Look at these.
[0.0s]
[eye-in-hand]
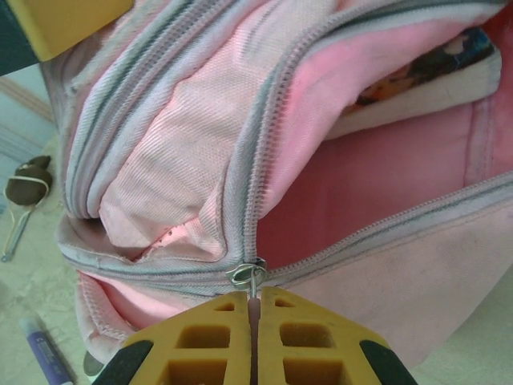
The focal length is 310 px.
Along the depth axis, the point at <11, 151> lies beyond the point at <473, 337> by 0.411 meters.
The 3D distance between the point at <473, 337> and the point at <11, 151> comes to 0.726 meters.
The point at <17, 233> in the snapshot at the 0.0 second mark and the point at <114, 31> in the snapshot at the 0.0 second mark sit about 0.551 meters from each other.
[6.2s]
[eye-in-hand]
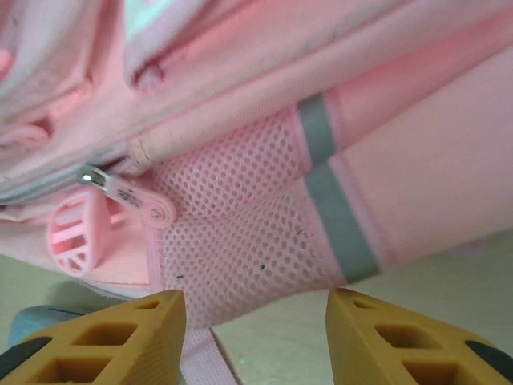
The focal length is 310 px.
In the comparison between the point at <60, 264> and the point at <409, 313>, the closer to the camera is the point at <409, 313>.
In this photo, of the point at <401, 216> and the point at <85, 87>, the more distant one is the point at <85, 87>.
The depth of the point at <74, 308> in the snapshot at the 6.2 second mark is 0.244 meters.
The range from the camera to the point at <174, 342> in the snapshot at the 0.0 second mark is 0.064 meters.
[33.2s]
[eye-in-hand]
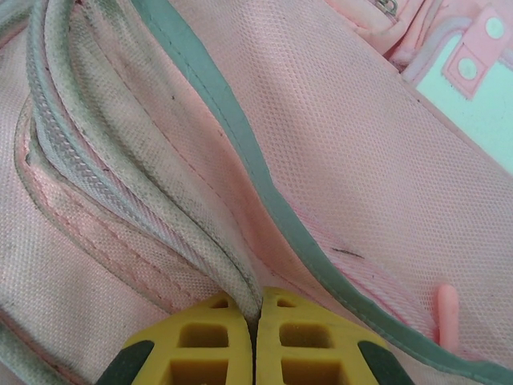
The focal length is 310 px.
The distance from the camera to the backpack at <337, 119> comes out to 0.132 meters.
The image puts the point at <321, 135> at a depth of 0.127 meters.
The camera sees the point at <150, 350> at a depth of 0.061 meters.
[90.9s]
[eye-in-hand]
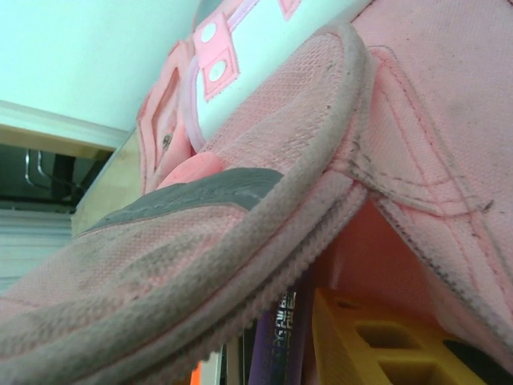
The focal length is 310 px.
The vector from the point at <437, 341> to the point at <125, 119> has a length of 0.598 meters.
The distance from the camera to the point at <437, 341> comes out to 0.064 meters.
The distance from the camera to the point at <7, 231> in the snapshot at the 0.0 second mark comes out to 0.526 meters.
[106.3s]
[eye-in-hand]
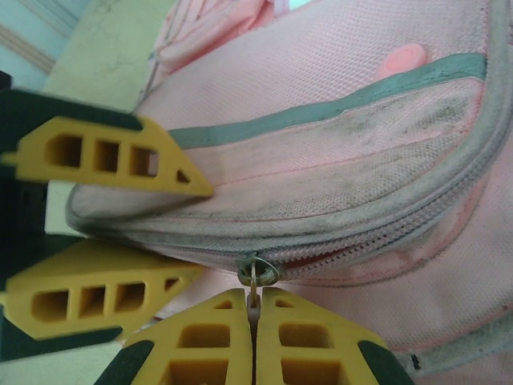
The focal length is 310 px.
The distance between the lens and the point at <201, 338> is 0.074 meters.
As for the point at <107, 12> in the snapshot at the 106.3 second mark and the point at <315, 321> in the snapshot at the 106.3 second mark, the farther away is the point at <107, 12> in the snapshot at the 106.3 second mark.
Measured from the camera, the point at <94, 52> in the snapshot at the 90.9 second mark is 0.429 meters away.
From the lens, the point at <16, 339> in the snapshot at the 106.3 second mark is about 0.091 meters away.
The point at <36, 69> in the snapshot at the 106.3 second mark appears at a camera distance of 0.556 meters.
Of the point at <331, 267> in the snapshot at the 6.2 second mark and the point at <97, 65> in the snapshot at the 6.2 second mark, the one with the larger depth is the point at <97, 65> in the snapshot at the 6.2 second mark.
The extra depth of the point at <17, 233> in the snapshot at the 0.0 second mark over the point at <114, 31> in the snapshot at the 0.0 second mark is 0.412 meters.
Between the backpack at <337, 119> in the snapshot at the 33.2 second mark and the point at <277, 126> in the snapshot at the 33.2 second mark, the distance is 0.027 meters.
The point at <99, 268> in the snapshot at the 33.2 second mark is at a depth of 0.092 meters.
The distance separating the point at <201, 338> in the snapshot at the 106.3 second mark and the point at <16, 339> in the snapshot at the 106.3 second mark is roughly 0.060 meters.
